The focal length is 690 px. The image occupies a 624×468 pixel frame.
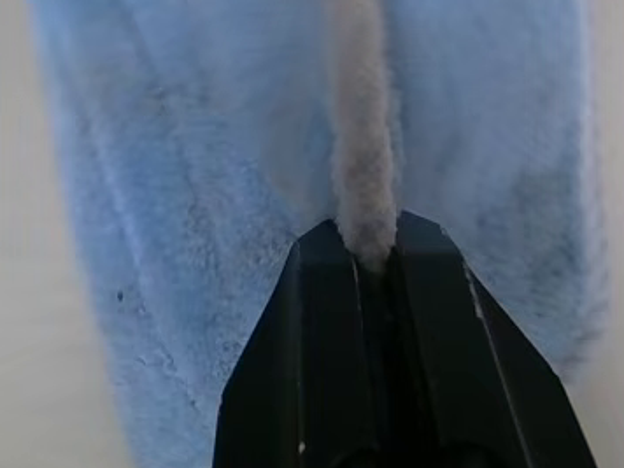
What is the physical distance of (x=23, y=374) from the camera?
4.44 inches

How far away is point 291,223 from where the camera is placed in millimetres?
103

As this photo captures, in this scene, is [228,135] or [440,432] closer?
[440,432]

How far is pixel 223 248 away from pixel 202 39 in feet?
0.109

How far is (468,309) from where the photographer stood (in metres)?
0.070

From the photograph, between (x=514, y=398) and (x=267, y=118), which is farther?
(x=267, y=118)

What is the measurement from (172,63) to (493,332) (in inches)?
2.62

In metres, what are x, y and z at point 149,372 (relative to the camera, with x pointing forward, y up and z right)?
(0.108, -0.021, -0.025)

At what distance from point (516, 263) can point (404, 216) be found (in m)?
0.035

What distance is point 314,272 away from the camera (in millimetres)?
74

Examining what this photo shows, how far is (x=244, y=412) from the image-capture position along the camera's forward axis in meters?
0.064

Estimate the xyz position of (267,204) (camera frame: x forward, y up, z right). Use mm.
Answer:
(104, 5, -7)

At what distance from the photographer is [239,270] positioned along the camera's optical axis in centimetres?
10.6

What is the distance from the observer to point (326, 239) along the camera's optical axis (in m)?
0.080

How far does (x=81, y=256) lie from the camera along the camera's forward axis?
10.9 cm

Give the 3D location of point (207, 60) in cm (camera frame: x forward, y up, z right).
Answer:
(10.8, 2.7, -1.6)

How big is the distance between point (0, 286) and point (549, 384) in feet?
0.284

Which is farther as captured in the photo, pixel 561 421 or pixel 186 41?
pixel 186 41

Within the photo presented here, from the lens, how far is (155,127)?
10.8cm

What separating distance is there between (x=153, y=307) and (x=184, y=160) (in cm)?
2.3
